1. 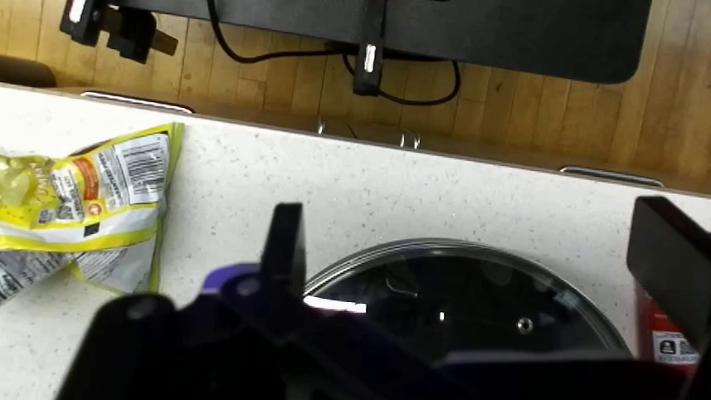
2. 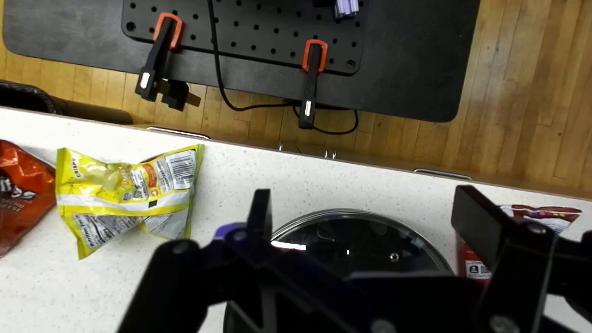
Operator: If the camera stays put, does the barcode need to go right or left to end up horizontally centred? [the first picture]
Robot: right
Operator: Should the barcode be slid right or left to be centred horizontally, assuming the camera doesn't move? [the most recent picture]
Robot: right
